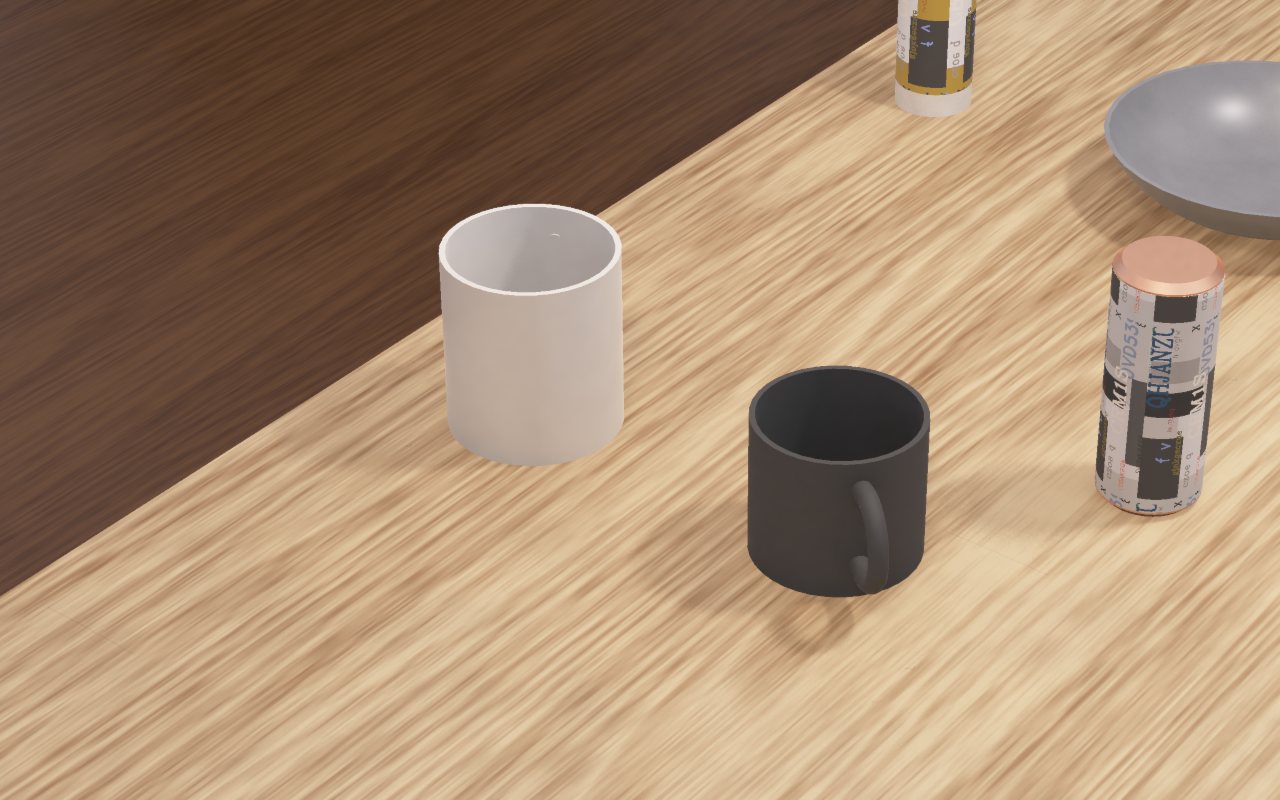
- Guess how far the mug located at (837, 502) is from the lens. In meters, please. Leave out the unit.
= 1.44
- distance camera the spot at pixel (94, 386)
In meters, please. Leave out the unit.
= 3.16
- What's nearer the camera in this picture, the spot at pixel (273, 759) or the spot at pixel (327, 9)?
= spot at pixel (273, 759)
